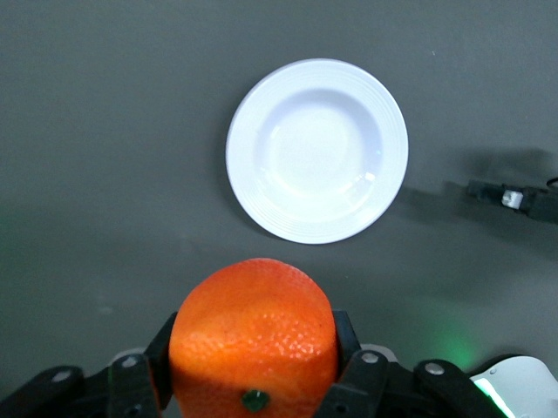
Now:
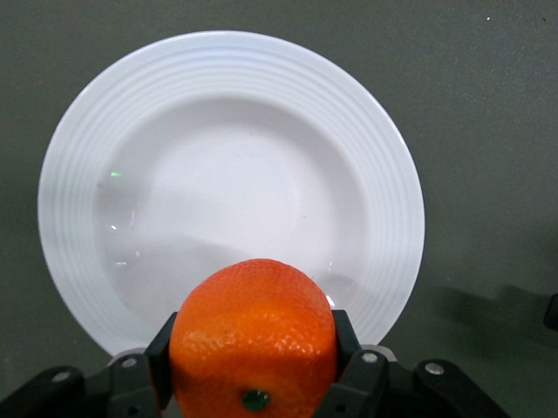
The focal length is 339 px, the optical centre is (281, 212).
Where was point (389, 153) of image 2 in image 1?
[394, 114]
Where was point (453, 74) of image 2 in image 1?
[420, 76]
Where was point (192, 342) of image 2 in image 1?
moved
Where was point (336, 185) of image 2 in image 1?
[368, 130]
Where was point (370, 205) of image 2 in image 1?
[385, 139]
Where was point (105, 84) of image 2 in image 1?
[267, 83]
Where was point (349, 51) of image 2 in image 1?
[372, 65]
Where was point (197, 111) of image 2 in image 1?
[305, 95]
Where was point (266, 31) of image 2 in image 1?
[333, 55]
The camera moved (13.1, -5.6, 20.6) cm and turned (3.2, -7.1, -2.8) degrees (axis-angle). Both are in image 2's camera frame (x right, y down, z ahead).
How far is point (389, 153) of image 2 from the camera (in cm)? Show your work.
In image 1: (394, 114)
Lens distortion: small
Without the rotation = (394, 114) rotated by (-3.2, 7.1, 2.8) degrees = (445, 137)
Parallax in x = 445 − 389 = 56 px
Pixels from centre = 445 − 281 = 164 px
Depth = (focal length × move right − pixels from centre × move ahead) ÷ parallax = (339 × 13.1 − 164 × 20.6) ÷ 56 = (4440.9 − 3378.4) ÷ 56 = 1062.5 ÷ 56 = 19.0 cm
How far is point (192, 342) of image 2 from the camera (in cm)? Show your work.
In image 1: it moved, so can't triangulate
Estimated depth ≈ 11.2 cm
